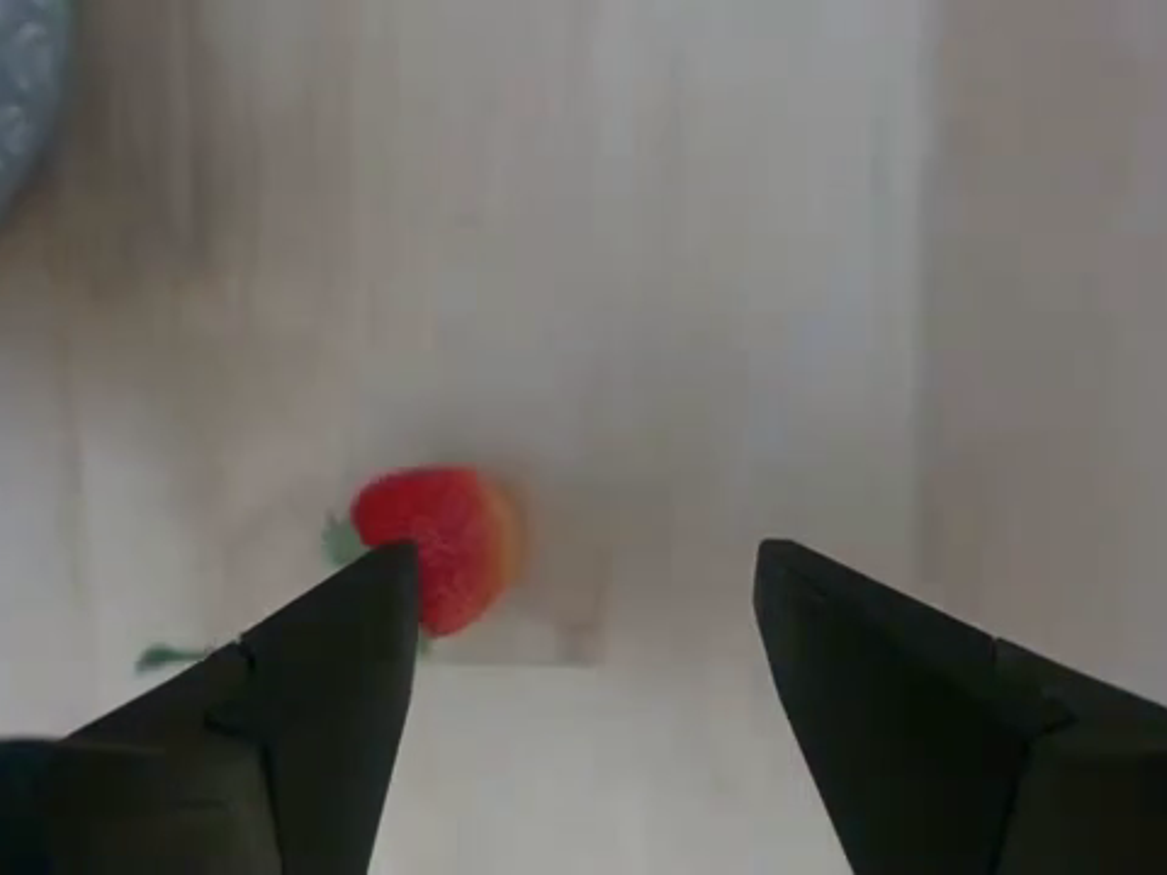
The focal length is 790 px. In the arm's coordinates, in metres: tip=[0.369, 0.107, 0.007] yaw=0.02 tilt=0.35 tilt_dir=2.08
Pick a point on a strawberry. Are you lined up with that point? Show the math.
Strawberry: at (443, 509)
Where the gripper would land: (602, 561)
Offset right in the picture ≈ -0.023 m
Offset up in the picture ≈ 0.008 m
Picture right, in the arm's axes = (cos(yaw), sin(yaw)) = (cos(0.02), sin(0.02)) = (1.000, 0.020)
Picture up, in the arm's axes = (-sin(yaw), cos(yaw)) = (-0.020, 1.000)
Move = offset right × picture right + offset up × picture up = -0.023 × (1.000, 0.020) + 0.008 × (-0.020, 1.000) = (-0.023, 0.008) m
New position = tip + move = (0.369, 0.107) + (-0.023, 0.008) = (0.346, 0.115) m
Distance to move = √((-0.023)² + 0.008²) = 0.024 m
Lined up (within 0.02 m)? 0.024 ≥ 0.02, so no
